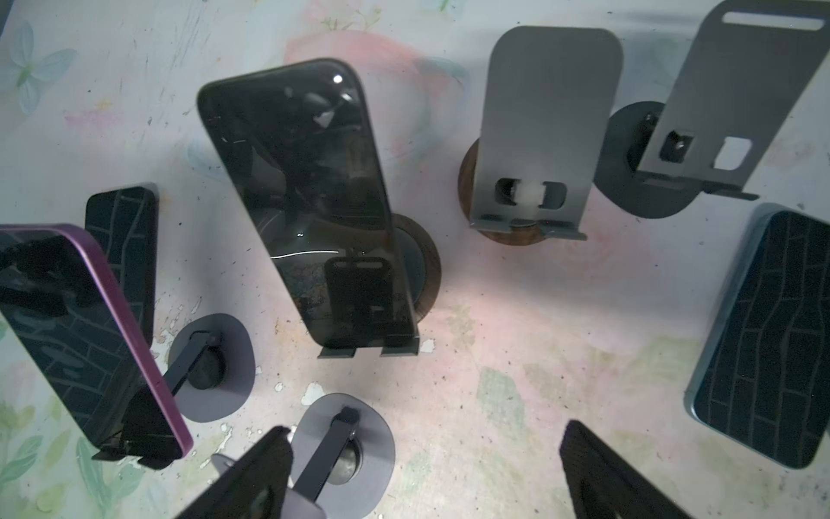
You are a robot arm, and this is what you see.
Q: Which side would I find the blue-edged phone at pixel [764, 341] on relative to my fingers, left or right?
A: Right.
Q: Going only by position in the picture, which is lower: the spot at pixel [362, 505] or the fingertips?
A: The spot at pixel [362, 505].
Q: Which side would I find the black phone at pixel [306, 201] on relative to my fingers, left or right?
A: Left.
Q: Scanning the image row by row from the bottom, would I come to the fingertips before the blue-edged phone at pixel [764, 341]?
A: Yes.
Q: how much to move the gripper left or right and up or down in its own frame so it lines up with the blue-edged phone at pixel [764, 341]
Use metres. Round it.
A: Right 0.23 m and down 0.04 m.
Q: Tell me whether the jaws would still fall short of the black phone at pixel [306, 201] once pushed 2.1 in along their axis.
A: Yes.
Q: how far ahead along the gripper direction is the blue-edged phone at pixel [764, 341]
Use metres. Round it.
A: 0.09 m.
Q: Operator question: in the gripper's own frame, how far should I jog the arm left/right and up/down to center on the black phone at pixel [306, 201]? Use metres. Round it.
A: Left 0.05 m and up 0.05 m.
